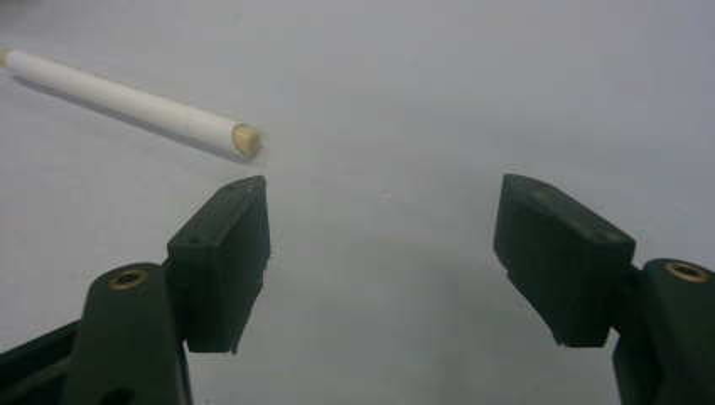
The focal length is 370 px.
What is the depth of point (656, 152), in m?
0.141
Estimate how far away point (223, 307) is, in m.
0.071
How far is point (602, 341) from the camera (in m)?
0.073
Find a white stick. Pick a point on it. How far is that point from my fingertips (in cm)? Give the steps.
Where the fingertips would meet: pixel (386, 223), depth ~ 11.2 cm
White stick: pixel (127, 102), depth ~ 16.2 cm
Forward = object depth - fingertip depth = 16.2 - 11.2 = 5.0 cm
Right of the fingertips ~ -11.1 cm
Down from the fingertips ~ -5.1 cm
Total distance = sqrt(forward**2 + right**2 + down**2) = sqrt(5.0**2 + (-11.1)**2 + (-5.1)**2) = 13.2 cm
